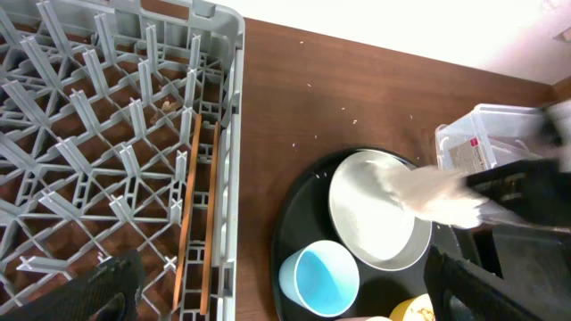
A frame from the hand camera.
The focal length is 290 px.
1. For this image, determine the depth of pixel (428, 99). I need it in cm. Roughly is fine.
63 cm
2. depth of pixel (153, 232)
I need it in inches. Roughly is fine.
13 in
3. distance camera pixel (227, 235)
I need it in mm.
280 mm
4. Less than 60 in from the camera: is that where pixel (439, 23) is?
yes
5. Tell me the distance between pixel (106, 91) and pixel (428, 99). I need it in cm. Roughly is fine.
60 cm
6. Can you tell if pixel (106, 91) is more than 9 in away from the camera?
yes
